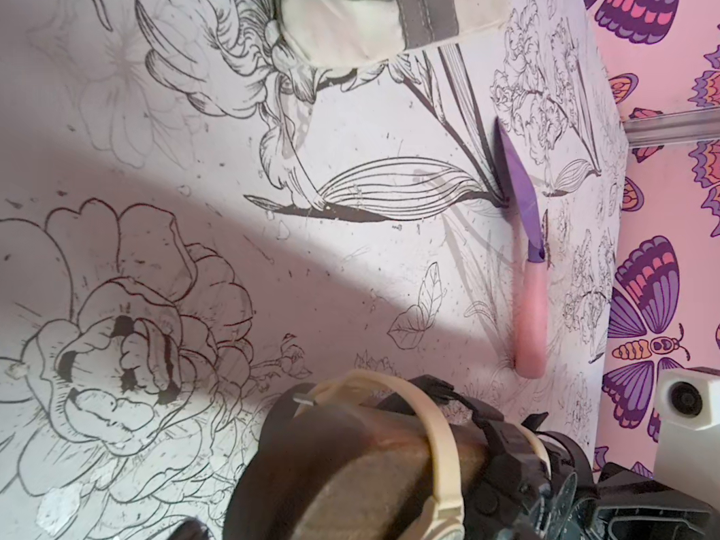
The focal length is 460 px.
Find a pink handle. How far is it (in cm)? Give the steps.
Position in the image: (533, 307)
Opposite edges: (530, 378), (533, 262)
Span in pixels = sqrt((533 - 530)**2 + (378 - 262)**2) = 116 px
True span ~ 10.1 cm
Distance = focal length * true span / span in pixels = 460 * 10.1 / 116 = 40.1 cm
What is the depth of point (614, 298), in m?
0.781
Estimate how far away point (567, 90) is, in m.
0.502
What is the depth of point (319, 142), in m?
0.215
